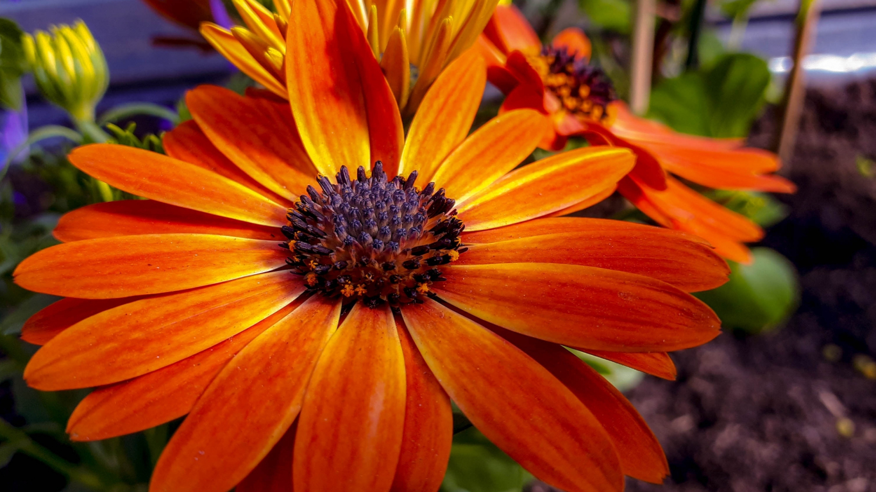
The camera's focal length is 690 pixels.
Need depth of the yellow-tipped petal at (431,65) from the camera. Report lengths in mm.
approximately 70mm

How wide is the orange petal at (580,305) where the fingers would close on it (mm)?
approximately 7mm

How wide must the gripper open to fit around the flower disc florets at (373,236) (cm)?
approximately 1.5cm

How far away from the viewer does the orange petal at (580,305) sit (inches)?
approximately 2.3in

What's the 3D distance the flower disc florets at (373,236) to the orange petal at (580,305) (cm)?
approximately 2.4cm

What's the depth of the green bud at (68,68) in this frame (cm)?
approximately 8.0cm

